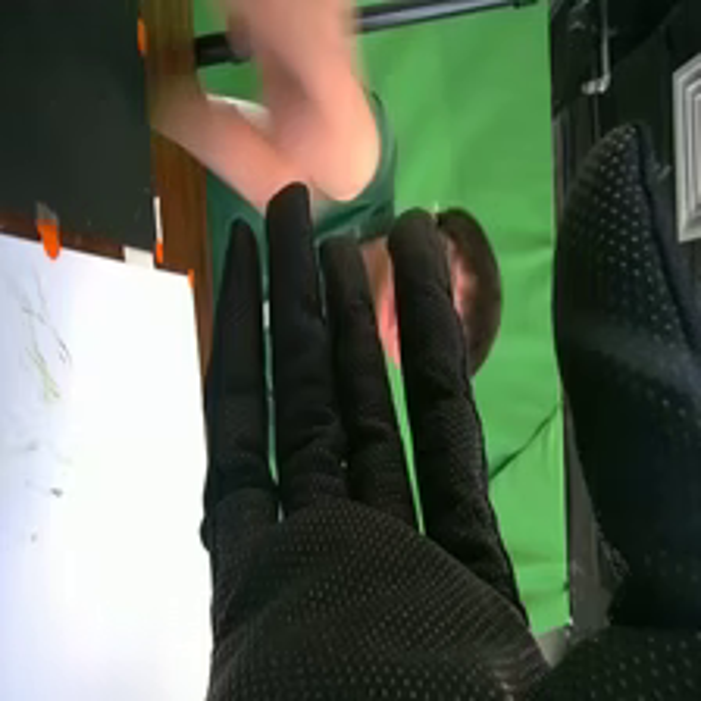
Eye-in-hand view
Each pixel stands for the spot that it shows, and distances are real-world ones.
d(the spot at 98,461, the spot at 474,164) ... 142 centimeters
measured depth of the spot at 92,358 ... 24 centimeters
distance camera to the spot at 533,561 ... 140 centimeters
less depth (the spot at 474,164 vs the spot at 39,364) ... The spot at 39,364
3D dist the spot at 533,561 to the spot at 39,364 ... 157 centimeters
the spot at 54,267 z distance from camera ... 22 centimeters
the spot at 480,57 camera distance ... 140 centimeters
